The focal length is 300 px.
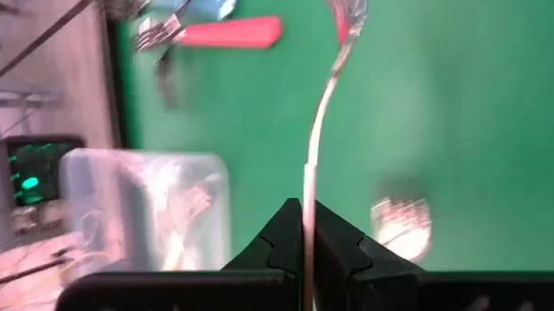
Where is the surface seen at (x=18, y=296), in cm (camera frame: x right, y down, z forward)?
(-229.8, 125.8, 258.6)

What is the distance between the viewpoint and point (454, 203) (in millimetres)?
167

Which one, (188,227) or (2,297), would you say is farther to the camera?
(2,297)

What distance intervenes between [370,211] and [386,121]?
2.32 inches

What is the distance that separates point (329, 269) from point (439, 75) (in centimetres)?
14.1

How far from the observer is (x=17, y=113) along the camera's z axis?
8.967ft

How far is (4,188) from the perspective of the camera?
2109mm

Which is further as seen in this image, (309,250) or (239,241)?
(239,241)

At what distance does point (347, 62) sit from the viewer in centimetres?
19.6

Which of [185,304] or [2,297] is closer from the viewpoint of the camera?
[185,304]

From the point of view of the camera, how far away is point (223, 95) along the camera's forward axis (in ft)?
0.86

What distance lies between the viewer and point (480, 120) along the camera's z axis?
0.16m

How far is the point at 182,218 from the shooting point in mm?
291

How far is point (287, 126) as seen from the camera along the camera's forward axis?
227mm

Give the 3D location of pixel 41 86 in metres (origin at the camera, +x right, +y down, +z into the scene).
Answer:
(-2.219, -0.655, 2.763)

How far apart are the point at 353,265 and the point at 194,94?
256 millimetres

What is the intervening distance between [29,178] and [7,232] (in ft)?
1.43

